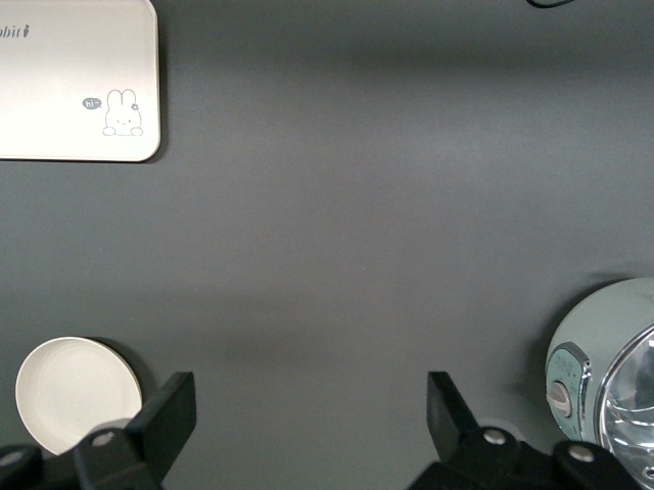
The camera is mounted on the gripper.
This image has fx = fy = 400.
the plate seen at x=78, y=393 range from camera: 0.615 metres
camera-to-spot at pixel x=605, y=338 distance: 0.425 metres
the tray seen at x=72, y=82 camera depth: 0.551 metres
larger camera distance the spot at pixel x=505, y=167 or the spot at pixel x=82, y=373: The spot at pixel x=82, y=373
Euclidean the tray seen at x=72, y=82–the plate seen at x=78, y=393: 0.469 metres
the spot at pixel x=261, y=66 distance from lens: 0.524 metres
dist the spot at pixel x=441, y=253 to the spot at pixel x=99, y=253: 0.495 metres
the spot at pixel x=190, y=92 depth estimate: 0.538 metres
